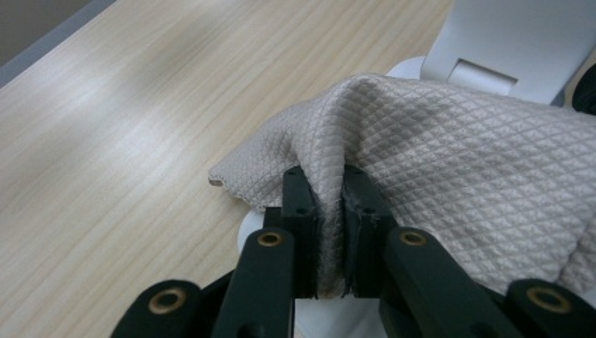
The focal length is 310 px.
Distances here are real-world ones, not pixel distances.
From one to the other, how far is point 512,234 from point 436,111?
33mm

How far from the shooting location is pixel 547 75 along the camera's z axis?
0.265 ft

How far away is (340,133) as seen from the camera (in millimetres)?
83

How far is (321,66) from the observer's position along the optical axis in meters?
0.181

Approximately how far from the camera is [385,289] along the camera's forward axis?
0.068m

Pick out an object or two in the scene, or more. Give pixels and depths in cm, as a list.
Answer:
- cloth (450, 162): 7.6 cm

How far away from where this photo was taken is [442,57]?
9.7cm

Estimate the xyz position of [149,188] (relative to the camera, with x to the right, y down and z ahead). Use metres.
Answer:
(-0.082, 0.010, 0.168)

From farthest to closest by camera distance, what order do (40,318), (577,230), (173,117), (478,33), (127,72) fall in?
(127,72)
(173,117)
(40,318)
(478,33)
(577,230)

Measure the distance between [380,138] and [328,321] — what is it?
6.1 centimetres

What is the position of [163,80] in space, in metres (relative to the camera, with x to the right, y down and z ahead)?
(-0.096, -0.063, 0.218)

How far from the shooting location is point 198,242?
142mm

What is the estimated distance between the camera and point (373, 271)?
7.1 centimetres

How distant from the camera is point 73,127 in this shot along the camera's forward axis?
0.218 meters

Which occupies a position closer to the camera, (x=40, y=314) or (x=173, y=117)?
(x=40, y=314)

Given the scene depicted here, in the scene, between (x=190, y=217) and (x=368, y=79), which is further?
(x=190, y=217)

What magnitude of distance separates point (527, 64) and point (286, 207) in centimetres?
7.6

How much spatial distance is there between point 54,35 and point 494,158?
6.741ft
